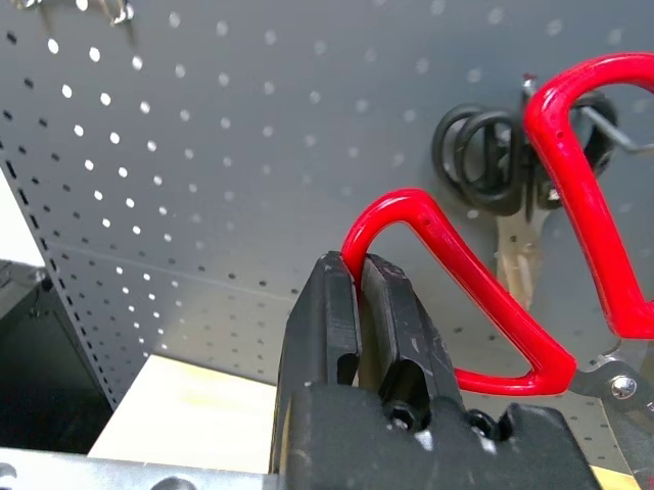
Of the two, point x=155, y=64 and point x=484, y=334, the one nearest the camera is point x=155, y=64.
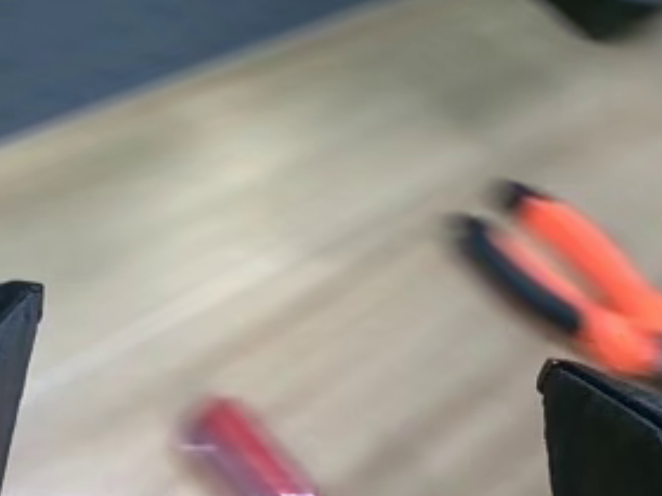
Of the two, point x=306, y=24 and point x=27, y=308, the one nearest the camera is point x=27, y=308.
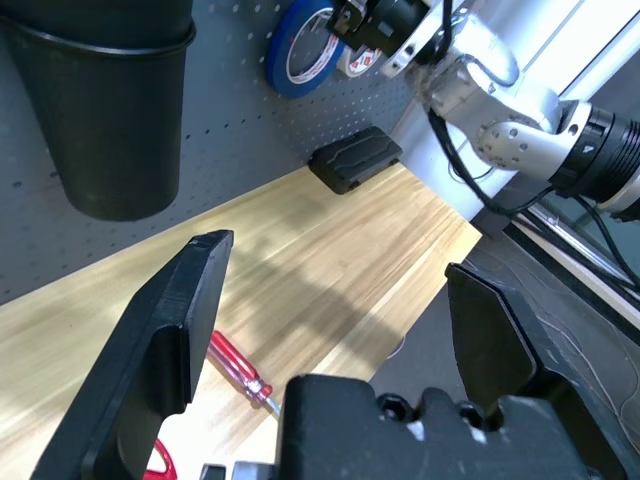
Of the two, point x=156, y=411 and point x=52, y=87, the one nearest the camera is point x=156, y=411.
